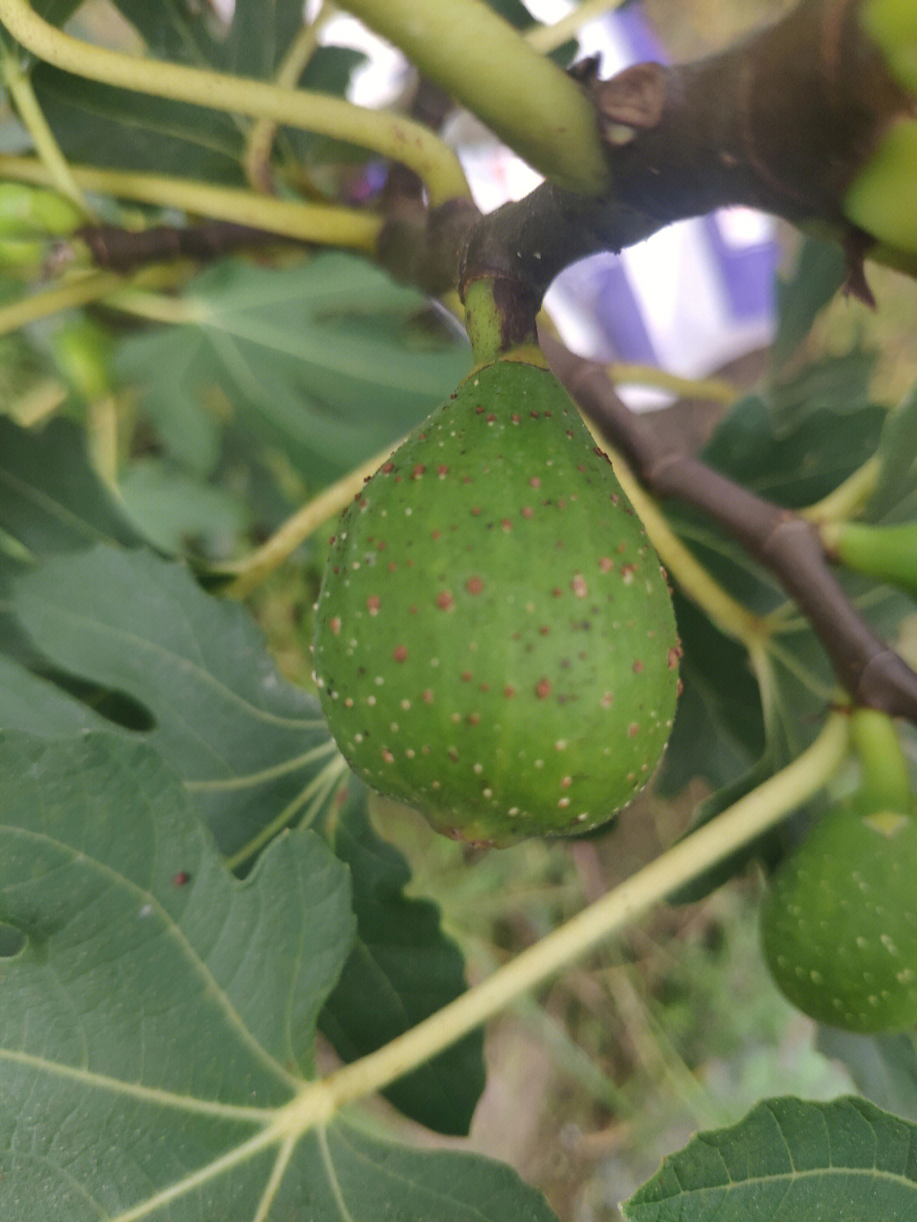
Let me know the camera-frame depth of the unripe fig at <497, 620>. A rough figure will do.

Approximately 14 centimeters.

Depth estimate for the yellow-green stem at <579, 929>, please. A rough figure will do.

Approximately 16 centimeters.

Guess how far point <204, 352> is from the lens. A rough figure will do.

Approximately 24 centimeters.

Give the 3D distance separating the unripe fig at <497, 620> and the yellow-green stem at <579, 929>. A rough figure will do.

Approximately 5 centimeters.

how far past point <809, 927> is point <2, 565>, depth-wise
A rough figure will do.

Approximately 3 centimeters.

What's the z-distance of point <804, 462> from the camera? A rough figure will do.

Approximately 23 centimeters.

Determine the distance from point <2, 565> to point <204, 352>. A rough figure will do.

Approximately 6 centimeters.

